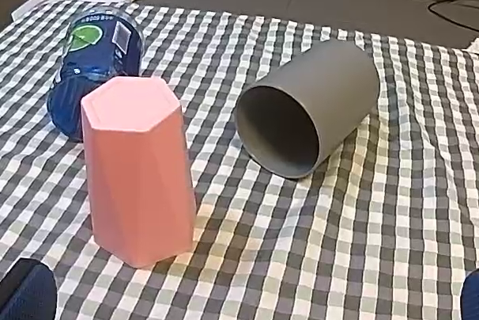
In a copy of this image mirrored left-to-right, is the grey cup to the left or right of the blue plastic bottle at <104, 40>?
=> left
Suppose the grey cup stays put and the blue plastic bottle at <104, 40> gets nudged toward it. Seen from the camera, does the blue plastic bottle at <104, 40> slide right or left?
=> right
